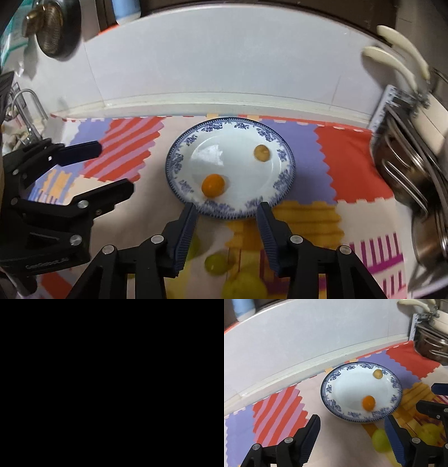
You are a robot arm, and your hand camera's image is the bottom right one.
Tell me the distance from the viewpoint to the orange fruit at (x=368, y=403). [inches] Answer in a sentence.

Along the camera's viewing axis, the orange fruit at (x=368, y=403) is 10.7 in out.

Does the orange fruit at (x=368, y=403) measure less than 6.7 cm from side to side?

yes

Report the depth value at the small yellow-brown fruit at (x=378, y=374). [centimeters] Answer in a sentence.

The range from the camera to the small yellow-brown fruit at (x=378, y=374) is 34.7 cm.

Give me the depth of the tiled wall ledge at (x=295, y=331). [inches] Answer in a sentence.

The tiled wall ledge at (x=295, y=331) sits 10.6 in from the camera.

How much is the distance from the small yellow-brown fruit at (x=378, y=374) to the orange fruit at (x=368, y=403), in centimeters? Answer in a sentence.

distance from the small yellow-brown fruit at (x=378, y=374) to the orange fruit at (x=368, y=403) is roughly 11.1 cm

